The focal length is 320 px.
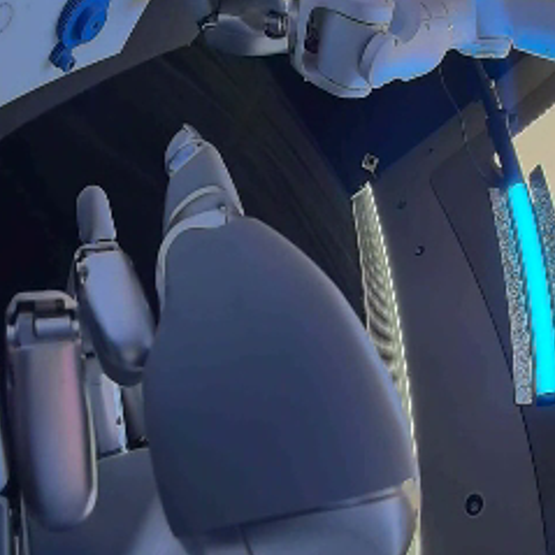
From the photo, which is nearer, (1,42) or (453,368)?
(1,42)

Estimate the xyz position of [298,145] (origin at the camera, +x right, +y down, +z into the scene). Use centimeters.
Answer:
(17.8, -77.7, 228.2)

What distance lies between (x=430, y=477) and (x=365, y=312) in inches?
37.83

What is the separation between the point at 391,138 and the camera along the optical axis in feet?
9.016

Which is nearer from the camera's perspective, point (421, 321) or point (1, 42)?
point (1, 42)

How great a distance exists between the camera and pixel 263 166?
1.644m

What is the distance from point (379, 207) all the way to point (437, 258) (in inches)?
31.70

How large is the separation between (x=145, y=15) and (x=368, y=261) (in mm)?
2185

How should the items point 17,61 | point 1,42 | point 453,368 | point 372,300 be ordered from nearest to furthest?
point 1,42, point 17,61, point 453,368, point 372,300

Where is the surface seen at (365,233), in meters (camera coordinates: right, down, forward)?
(0.727, -0.278, 2.568)

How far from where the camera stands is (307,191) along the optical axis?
2.069 meters

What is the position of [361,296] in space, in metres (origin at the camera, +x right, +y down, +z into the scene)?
(0.587, 0.104, 2.210)

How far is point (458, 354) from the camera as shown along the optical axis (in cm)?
150.2

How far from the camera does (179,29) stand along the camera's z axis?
53.5cm

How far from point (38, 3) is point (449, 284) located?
2.015 meters

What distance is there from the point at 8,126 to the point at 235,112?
1.468 meters

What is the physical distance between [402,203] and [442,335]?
1.092 meters

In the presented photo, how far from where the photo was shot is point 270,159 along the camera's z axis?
5.750 feet

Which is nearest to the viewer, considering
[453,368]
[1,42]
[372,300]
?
[1,42]

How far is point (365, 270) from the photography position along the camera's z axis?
2.313m

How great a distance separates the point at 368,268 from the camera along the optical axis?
2.309 meters

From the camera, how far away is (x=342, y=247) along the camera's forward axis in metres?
2.252

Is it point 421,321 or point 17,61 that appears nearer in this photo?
point 17,61
